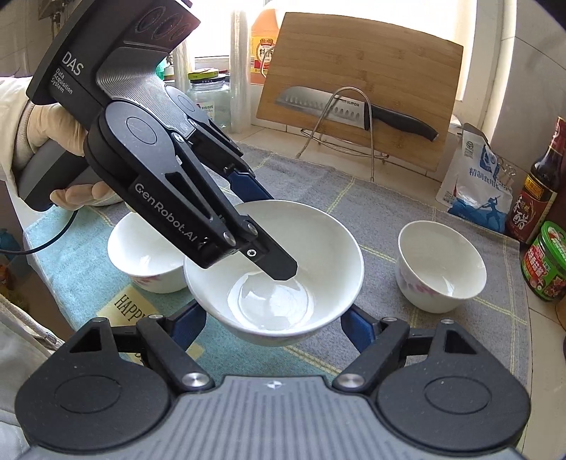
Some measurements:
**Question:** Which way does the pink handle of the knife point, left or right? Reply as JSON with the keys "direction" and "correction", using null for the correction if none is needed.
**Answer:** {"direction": "right", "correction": "The knife's handle is black, not pink."}

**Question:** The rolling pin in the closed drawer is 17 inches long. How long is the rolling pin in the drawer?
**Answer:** 17 inches

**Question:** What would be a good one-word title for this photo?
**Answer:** Tableware

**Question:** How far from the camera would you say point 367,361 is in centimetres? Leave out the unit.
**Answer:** 6.5

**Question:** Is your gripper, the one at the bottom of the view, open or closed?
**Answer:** It's open

